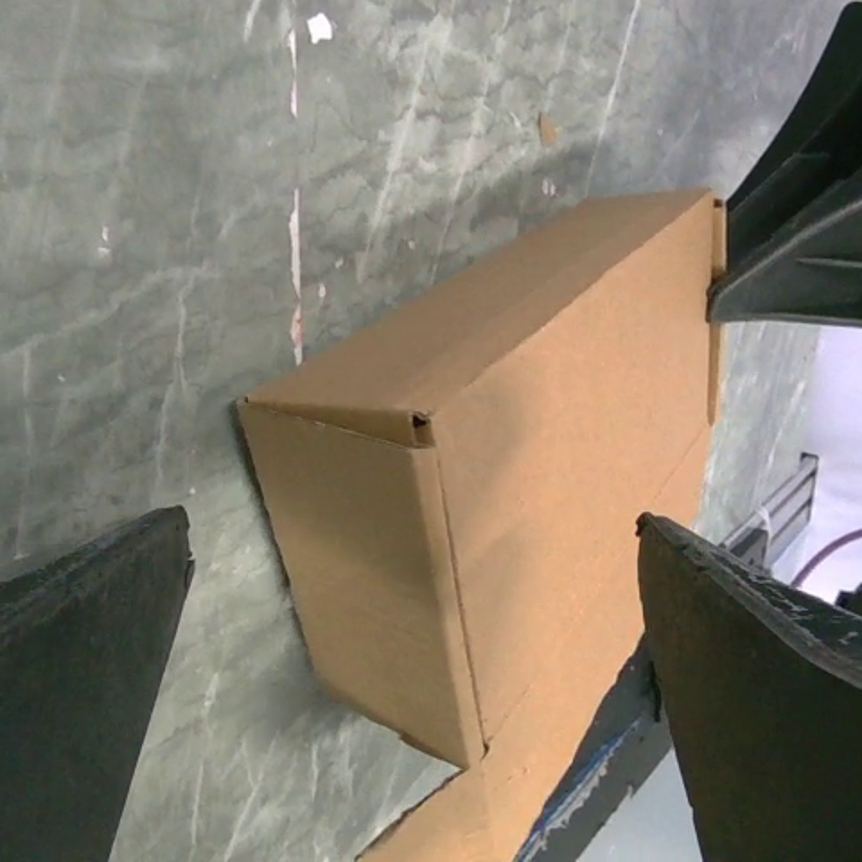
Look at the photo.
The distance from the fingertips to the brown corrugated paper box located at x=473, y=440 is 2.3 cm.
